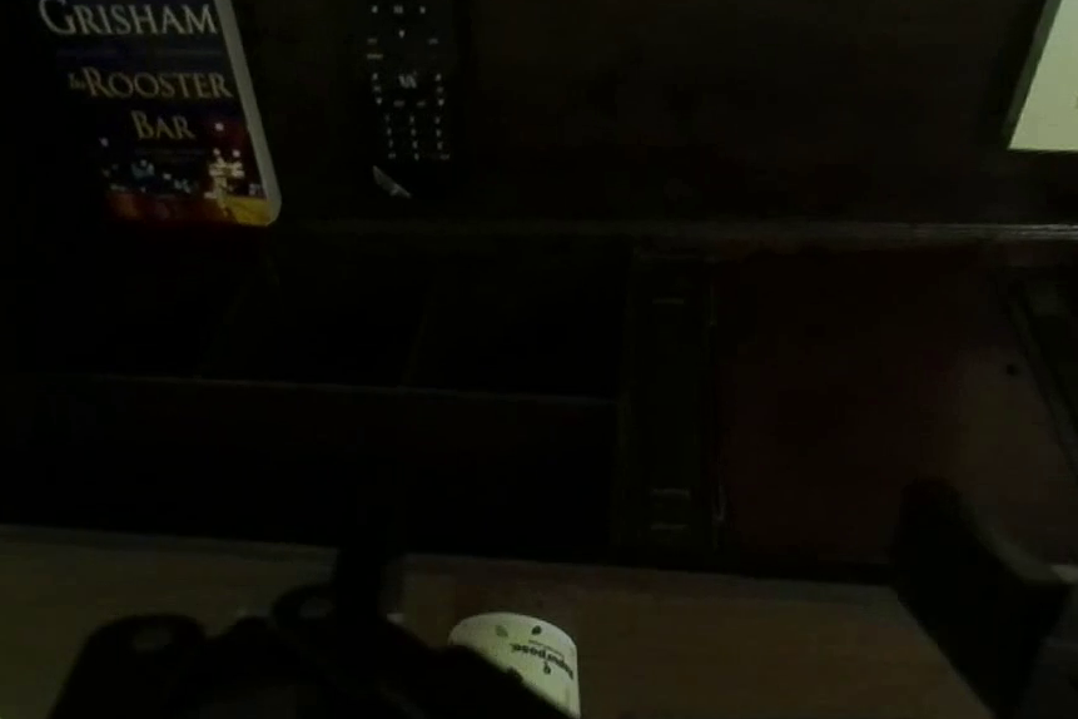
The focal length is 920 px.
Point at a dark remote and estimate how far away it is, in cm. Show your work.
Location: (402, 120)
Endpoints: (356, 70), (459, 68)
Size in the image = √((459 − 356)² + (70 − 68)²) = 103 px
Physical size ≈ 5.4 cm
Depth = focal length × physical size / size in the image = 920 × 5.4 / 103 = 48.2 cm
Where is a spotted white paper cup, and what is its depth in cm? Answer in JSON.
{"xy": [518, 640], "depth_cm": 39.8}
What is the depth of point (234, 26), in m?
0.48
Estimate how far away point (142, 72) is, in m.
0.50
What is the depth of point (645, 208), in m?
0.54
